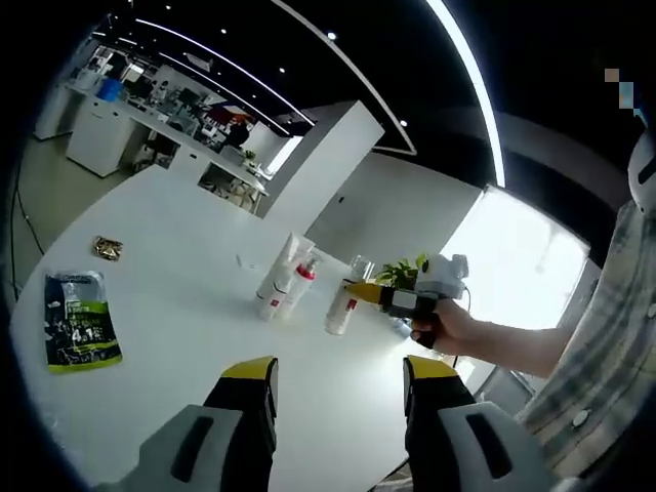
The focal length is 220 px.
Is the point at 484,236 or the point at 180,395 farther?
the point at 484,236

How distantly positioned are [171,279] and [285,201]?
2.56 meters

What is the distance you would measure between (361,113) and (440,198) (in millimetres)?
1612

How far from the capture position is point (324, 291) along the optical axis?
807 mm

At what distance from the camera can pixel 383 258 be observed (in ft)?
9.58

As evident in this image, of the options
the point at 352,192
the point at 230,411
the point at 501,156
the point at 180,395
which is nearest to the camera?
the point at 230,411

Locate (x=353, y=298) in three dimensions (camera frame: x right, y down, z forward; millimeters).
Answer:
(22, 55, 301)

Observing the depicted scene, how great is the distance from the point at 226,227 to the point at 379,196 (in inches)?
116.65

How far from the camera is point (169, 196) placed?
1.779 ft

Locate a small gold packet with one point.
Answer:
(108, 246)

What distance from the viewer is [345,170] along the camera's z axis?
9.462 feet

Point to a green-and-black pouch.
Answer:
(80, 320)

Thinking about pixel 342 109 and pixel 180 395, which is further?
pixel 342 109

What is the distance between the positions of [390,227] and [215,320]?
9.601 ft

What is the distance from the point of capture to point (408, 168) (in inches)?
123.95

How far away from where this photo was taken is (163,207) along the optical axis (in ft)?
1.52

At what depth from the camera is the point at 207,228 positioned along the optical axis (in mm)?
575

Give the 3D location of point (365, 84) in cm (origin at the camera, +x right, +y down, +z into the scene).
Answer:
(34.7, -217.5, 202.3)

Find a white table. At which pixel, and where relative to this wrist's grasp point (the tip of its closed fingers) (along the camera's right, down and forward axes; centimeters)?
[183,339], offset (-21.4, 6.2, 11.0)

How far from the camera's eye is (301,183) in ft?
8.82
